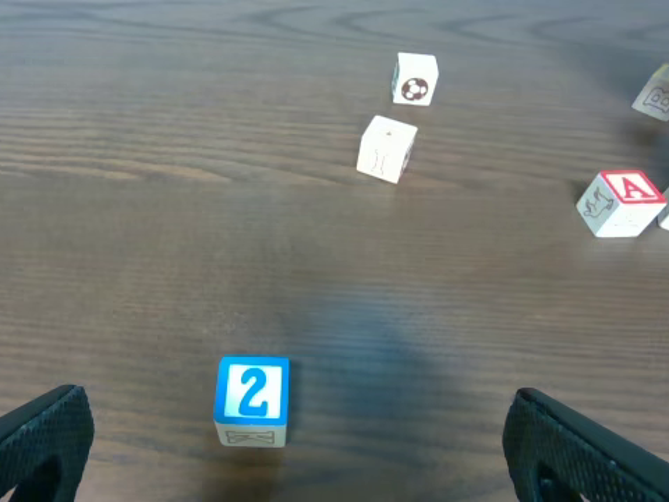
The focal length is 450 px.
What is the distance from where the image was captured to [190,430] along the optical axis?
200 mm

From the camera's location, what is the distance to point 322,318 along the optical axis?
245 millimetres

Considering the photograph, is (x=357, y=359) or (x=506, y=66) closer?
(x=357, y=359)

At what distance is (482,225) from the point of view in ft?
0.991

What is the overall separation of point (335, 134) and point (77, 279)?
0.208 m

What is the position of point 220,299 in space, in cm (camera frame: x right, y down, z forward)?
(-6.3, 2.7, 24.6)

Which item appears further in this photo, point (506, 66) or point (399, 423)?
point (506, 66)

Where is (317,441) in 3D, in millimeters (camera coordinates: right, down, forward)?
(-8, 86, 205)

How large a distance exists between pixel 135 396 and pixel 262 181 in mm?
160

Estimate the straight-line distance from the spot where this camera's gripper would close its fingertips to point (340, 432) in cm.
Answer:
12.5

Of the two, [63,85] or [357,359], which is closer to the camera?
[357,359]

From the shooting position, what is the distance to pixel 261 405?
0.181 m

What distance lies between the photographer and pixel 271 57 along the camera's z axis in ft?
1.355

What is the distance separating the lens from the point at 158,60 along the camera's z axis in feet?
1.293

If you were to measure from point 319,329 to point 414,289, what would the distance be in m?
0.061

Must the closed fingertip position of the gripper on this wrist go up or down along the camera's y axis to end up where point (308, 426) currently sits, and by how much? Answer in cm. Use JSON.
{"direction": "down", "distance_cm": 4.7}

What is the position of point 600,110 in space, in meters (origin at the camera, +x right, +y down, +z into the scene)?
(0.223, -0.118, 0.400)

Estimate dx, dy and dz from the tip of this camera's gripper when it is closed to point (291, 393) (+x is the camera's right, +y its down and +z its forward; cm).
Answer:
(-1.1, 3.5, 12.2)

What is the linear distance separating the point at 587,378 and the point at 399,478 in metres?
0.113

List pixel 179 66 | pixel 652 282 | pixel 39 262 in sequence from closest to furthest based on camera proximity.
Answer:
1. pixel 39 262
2. pixel 652 282
3. pixel 179 66

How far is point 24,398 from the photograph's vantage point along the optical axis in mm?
200

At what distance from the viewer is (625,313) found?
0.881ft

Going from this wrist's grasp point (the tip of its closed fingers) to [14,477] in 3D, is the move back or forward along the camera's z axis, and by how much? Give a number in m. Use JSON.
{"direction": "back", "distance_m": 0.028}

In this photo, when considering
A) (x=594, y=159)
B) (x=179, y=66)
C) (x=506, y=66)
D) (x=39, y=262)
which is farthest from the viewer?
(x=506, y=66)

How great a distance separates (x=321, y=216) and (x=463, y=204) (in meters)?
0.097

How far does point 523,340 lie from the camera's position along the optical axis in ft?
0.820

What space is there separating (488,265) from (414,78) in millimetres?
168
